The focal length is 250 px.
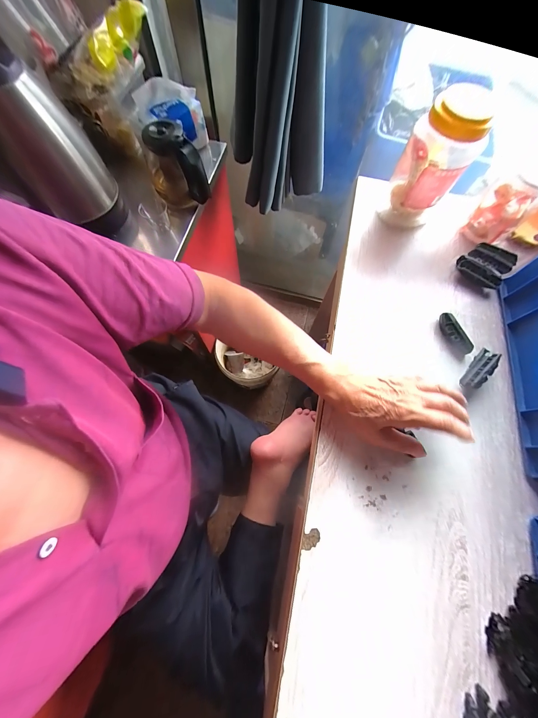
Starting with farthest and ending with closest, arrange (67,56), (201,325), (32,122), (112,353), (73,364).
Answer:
(67,56), (32,122), (201,325), (112,353), (73,364)

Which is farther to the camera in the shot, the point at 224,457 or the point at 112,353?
the point at 224,457

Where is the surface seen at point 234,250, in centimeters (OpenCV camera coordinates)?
(-19.8, -62.3, 140.9)

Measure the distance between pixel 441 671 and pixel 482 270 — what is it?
1.803 feet

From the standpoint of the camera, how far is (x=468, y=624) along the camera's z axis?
0.282 m

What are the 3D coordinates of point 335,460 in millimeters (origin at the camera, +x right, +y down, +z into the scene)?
(91, 139, 337)

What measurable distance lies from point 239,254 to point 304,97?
106.2cm

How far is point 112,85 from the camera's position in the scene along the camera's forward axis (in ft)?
1.716

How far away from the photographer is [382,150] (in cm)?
89.8

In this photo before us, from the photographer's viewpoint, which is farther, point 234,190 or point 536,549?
point 234,190

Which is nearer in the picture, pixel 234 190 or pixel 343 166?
pixel 343 166

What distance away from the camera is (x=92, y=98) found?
52.1cm

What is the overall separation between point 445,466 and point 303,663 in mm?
286

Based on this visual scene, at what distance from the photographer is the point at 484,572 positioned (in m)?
0.299

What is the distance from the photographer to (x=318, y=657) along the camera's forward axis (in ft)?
0.904

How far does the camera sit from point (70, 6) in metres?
0.486

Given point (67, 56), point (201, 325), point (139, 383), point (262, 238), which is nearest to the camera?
point (139, 383)

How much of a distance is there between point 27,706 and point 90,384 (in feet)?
0.707

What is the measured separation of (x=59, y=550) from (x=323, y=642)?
0.978ft

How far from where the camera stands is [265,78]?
0.341 meters

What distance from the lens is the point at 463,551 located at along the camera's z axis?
1.004ft

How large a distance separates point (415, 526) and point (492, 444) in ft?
0.538

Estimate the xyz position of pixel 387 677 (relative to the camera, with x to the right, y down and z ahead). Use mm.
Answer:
(130, 348, 269)
